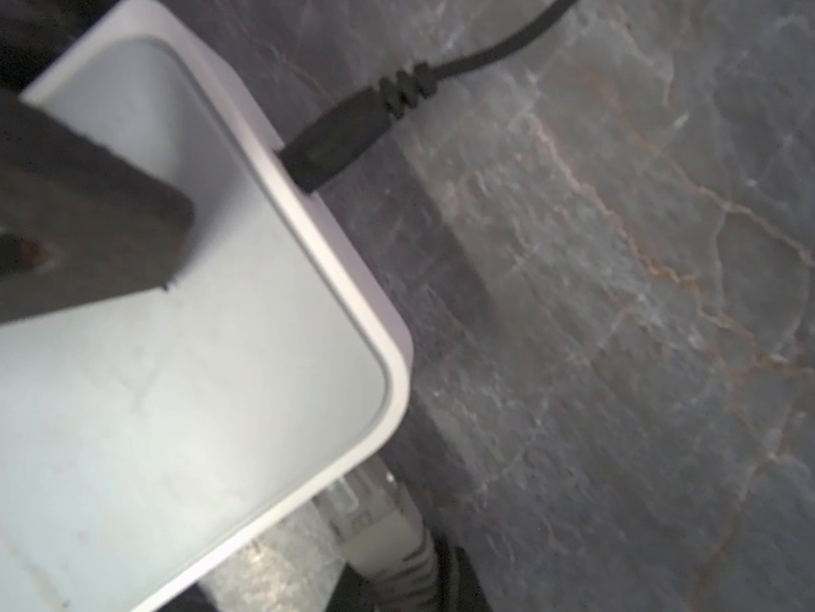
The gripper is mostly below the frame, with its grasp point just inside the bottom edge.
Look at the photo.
the black power lead at pixel (336, 139) camera depth ... 7 centimeters
pre-approach gripper alignment for the black power lead at pixel (336, 139) ... left 1 centimeter, up 8 centimeters
